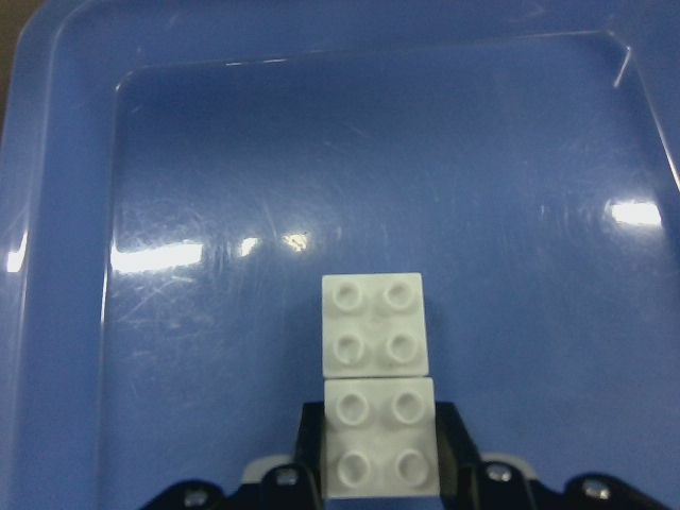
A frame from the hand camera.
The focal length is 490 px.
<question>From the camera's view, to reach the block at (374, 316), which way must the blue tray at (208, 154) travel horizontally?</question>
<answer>right</answer>
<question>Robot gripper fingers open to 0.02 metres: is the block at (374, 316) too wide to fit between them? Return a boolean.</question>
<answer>true</answer>
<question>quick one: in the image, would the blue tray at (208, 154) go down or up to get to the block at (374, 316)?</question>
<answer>down</answer>
